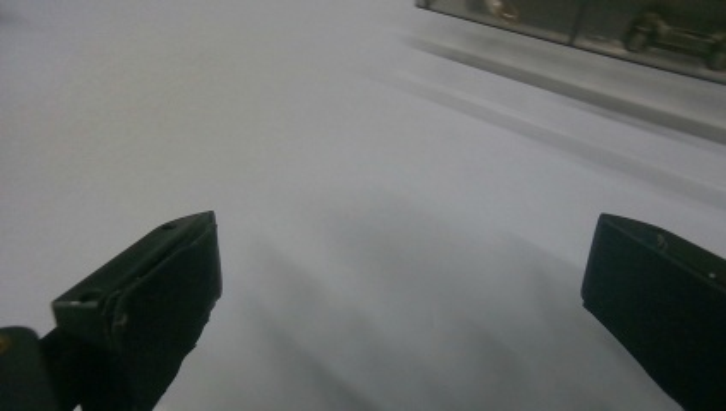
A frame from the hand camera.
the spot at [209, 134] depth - 19.5cm
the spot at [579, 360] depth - 11.2cm
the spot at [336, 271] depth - 13.9cm
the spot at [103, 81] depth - 23.7cm
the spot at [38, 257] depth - 15.5cm
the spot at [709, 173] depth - 15.1cm
